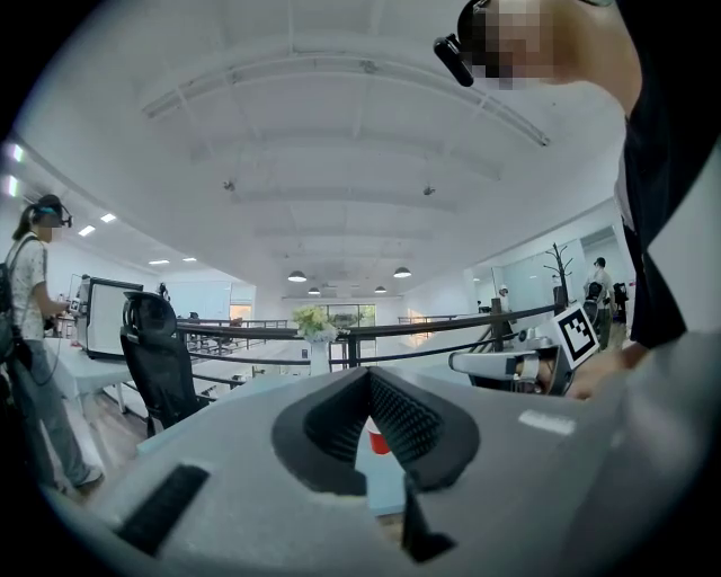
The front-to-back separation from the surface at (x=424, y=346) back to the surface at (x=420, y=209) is 3.8 feet.
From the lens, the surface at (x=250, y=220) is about 12.5 feet away.
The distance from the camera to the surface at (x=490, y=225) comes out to 10.3 feet.
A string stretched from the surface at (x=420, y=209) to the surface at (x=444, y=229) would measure 3.9 feet.
